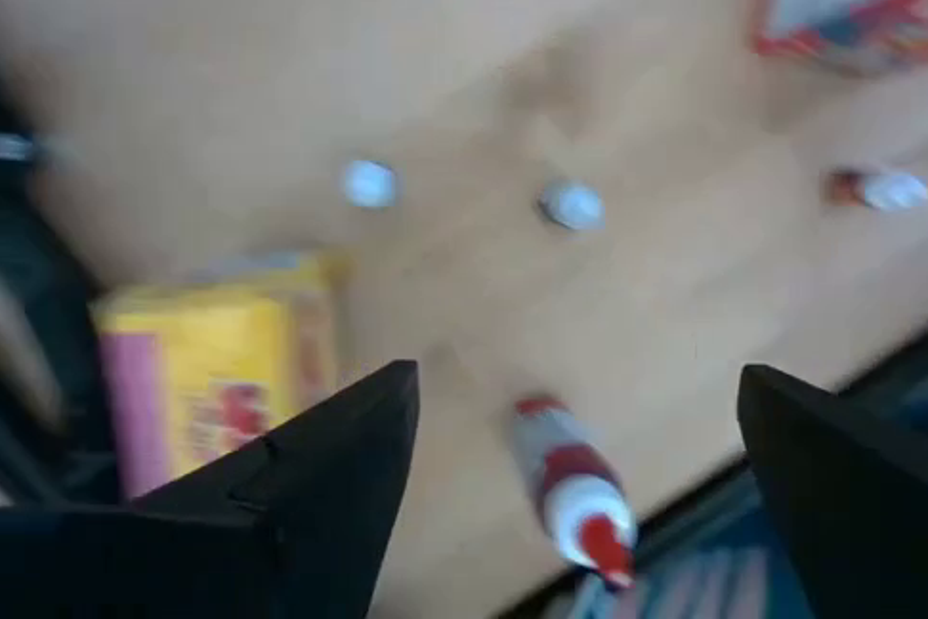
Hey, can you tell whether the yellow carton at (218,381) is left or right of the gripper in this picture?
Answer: left
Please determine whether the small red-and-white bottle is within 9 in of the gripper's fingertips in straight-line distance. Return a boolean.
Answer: true
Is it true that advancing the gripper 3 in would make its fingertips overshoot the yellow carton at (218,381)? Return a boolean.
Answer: true
